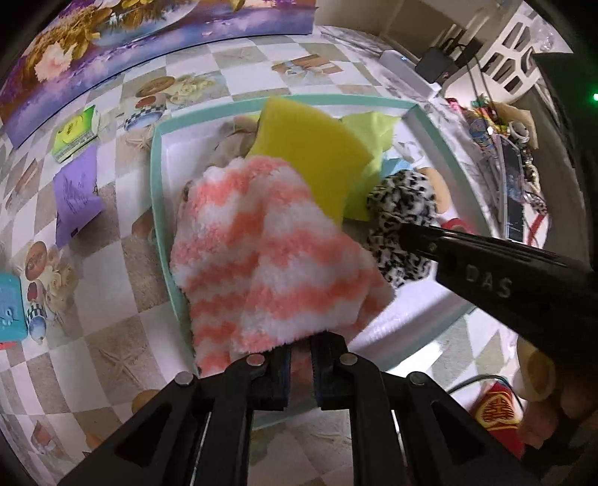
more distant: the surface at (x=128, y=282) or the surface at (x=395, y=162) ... the surface at (x=395, y=162)
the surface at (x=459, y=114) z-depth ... 299mm
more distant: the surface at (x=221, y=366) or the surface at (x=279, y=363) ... the surface at (x=221, y=366)
